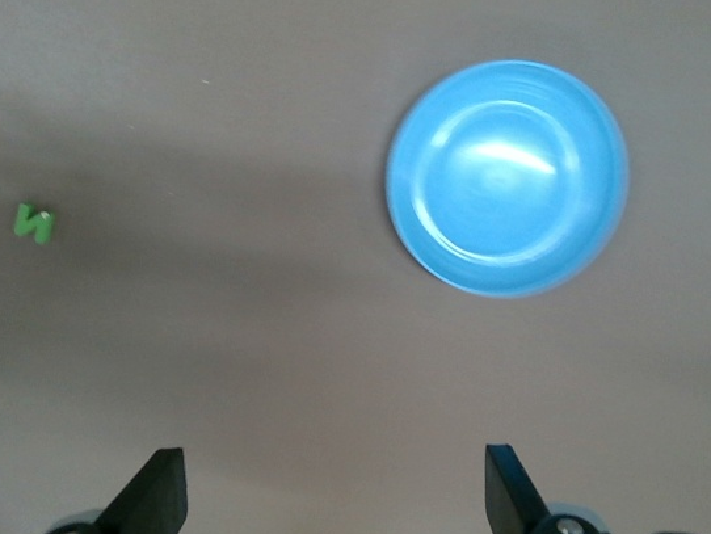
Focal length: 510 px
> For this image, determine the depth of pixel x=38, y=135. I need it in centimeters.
about 47.0cm
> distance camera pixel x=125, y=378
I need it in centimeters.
about 51.9cm
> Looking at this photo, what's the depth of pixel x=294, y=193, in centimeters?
about 46.5cm
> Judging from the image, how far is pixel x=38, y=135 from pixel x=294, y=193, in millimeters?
about 241mm
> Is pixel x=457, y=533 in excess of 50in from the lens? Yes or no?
no
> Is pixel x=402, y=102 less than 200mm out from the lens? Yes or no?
no
